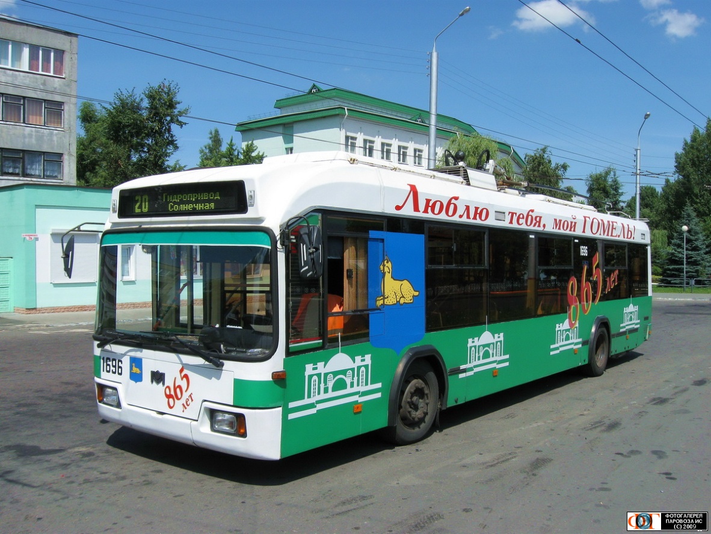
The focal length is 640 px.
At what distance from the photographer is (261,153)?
43594mm

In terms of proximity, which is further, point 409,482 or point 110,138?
point 110,138

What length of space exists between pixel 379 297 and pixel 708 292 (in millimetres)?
43089

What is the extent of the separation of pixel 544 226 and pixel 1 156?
112 ft

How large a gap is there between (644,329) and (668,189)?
62.8 metres

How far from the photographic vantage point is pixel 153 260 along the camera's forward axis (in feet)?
20.0

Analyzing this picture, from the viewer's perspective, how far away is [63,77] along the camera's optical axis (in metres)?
36.7

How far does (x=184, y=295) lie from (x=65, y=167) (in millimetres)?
35226

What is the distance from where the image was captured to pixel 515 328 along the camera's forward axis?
8797 mm

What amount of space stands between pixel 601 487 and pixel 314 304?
3.02 metres

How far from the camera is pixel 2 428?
732cm

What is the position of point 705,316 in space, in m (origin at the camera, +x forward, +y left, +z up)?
(25.02, -13.65, -1.92)

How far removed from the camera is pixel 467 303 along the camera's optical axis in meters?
7.79

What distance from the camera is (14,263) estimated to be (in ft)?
75.6

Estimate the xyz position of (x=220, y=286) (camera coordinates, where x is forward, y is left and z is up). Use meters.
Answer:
(5.62, 1.18, -0.17)

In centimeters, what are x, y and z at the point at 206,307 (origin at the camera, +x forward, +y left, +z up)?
(576, 134, -36)

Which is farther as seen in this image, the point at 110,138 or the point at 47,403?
the point at 110,138

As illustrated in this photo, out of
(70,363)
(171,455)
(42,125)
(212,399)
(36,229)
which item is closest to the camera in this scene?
(212,399)

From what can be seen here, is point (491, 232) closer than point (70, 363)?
Yes

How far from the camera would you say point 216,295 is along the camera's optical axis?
565 cm

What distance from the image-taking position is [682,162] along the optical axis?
6612cm

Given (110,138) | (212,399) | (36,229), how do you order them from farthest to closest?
1. (110,138)
2. (36,229)
3. (212,399)

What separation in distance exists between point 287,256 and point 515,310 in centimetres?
449
